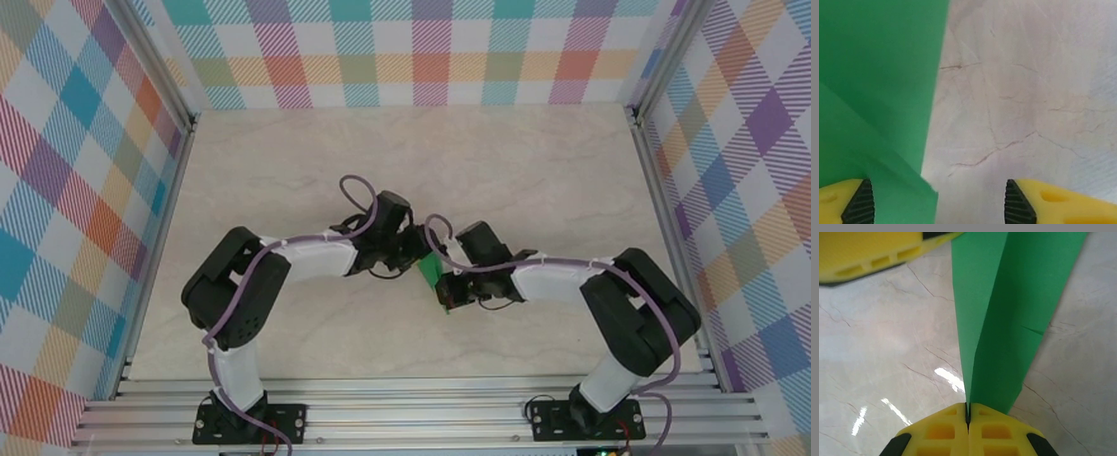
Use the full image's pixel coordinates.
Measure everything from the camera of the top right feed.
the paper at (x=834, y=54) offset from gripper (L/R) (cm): 3.0 to the left
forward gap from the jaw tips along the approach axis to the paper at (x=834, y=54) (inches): 1.0
